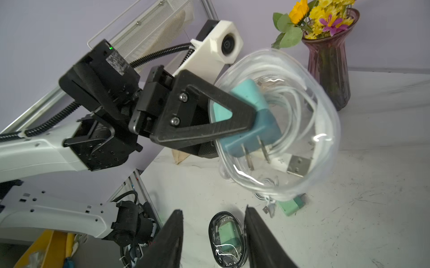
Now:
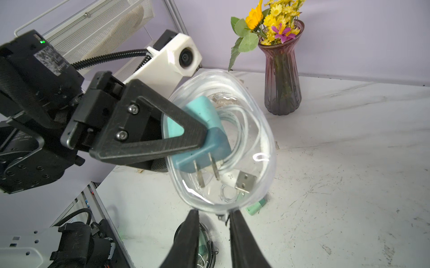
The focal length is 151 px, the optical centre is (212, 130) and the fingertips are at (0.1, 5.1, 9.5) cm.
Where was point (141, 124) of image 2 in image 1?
[190, 111]
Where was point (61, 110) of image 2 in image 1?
[125, 104]
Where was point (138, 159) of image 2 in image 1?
[190, 142]
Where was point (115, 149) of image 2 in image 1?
[171, 134]
